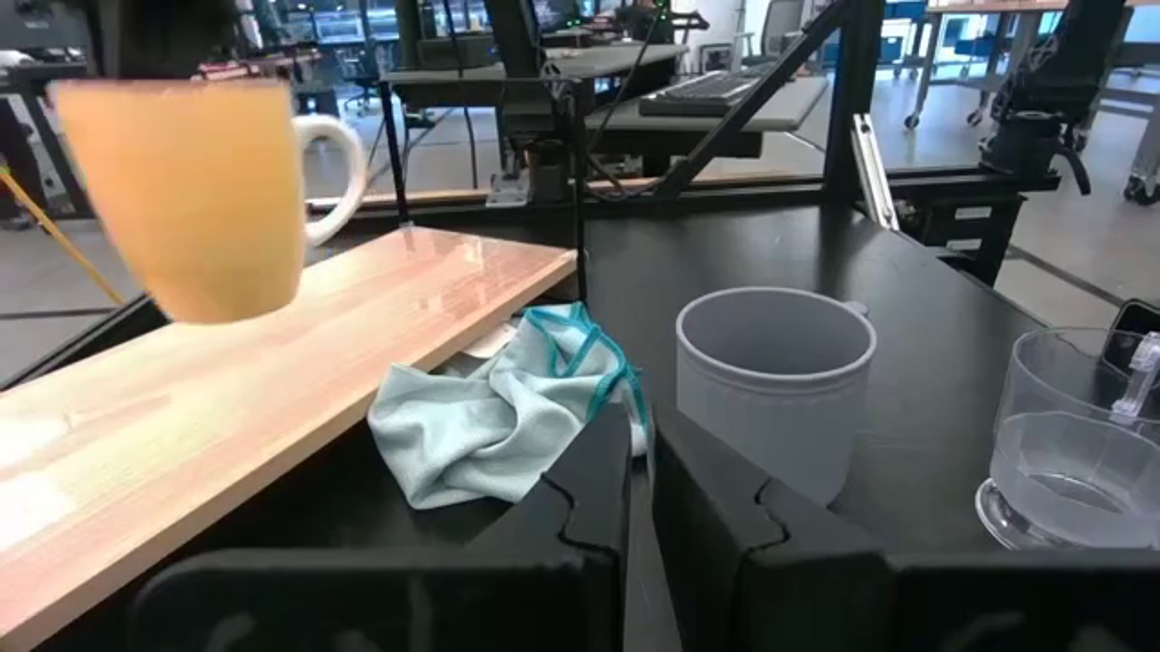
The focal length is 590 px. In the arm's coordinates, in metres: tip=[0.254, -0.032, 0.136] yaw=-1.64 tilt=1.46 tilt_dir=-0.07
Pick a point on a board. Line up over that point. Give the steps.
Board: at (216, 417)
Where the gripper would land: below the image
Error right in the image ≈ -0.210 m
Error up in the image ≈ 0.166 m
Image right, in the arm's axes = (cos(yaw), sin(yaw)) = (cos(-1.64), sin(-1.64)) = (-0.069, -0.998)
Image up, in the arm's axes = (-sin(yaw), cos(yaw)) = (0.998, -0.069)
Move = error right × image right + error up × image up = -0.210 × (-0.069, -0.998) + 0.166 × (0.998, -0.069) = (0.180, 0.198) m
Goal = tip + move = (0.254, -0.032) + (0.180, 0.198) = (0.434, 0.166) m
Distance to move = √(0.180² + 0.198²) = 0.268 m
Lined up before the move (within 0.02 m)? 0.268 ≥ 0.02, so no
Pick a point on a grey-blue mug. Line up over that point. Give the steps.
Grey-blue mug: at (773, 379)
Where the gripper would land: below the image
Error right in the image ≈ 0.061 m
Error up in the image ≈ 0.107 m
Image right, in the arm's axes = (cos(yaw), sin(yaw)) = (cos(-1.64), sin(-1.64)) = (-0.069, -0.998)
Image up, in the arm's axes = (-sin(yaw), cos(yaw)) = (0.998, -0.069)
Move = error right × image right + error up × image up = 0.061 × (-0.069, -0.998) + 0.107 × (0.998, -0.069) = (0.103, -0.068) m
Goal = tip + move = (0.254, -0.032) + (0.103, -0.068) = (0.357, -0.100) m
Distance to move = √(0.103² + (-0.068)²) = 0.123 m
Lined up before the move (within 0.02 m)? 0.123 ≥ 0.02, so no
